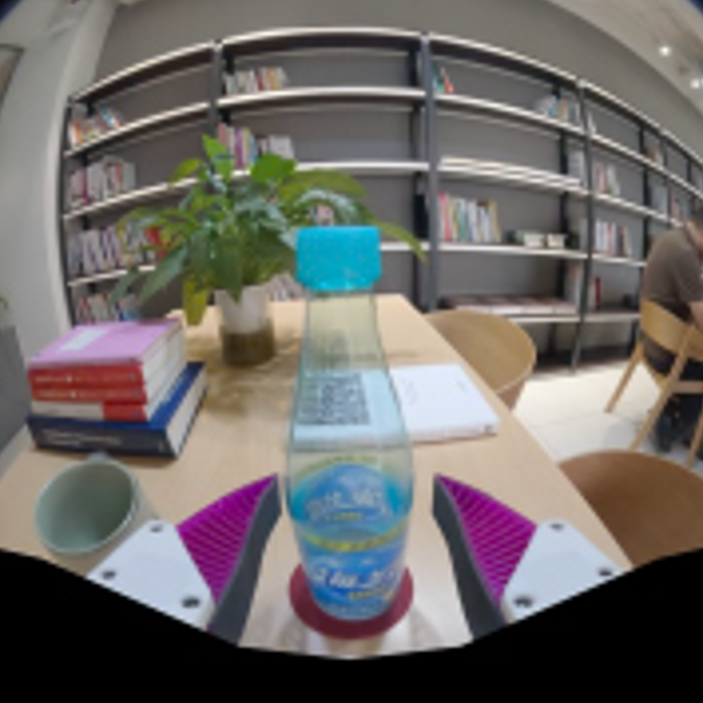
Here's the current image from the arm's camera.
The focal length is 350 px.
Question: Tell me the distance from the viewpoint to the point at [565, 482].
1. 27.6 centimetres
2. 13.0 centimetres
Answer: 1

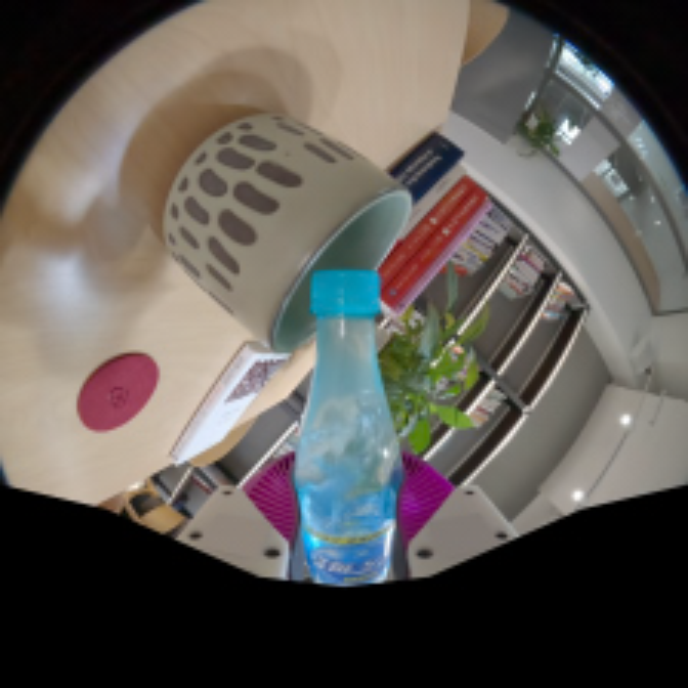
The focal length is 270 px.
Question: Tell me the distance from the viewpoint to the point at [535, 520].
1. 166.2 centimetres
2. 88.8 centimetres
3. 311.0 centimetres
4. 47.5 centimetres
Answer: 1

